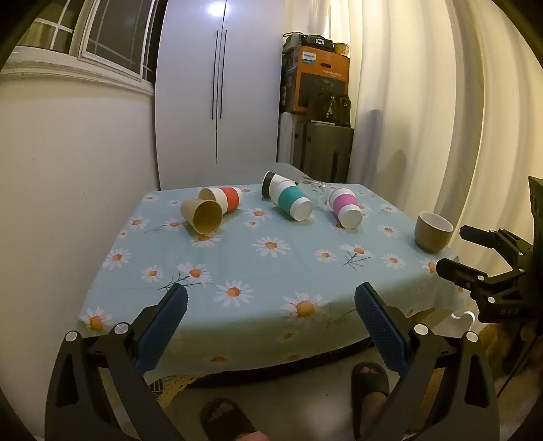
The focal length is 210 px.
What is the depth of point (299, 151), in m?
1.39
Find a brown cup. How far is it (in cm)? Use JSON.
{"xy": [434, 230], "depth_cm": 35.5}
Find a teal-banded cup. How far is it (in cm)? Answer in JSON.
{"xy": [287, 196], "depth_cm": 47.6}
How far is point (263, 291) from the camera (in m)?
0.29
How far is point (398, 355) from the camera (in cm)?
6.0
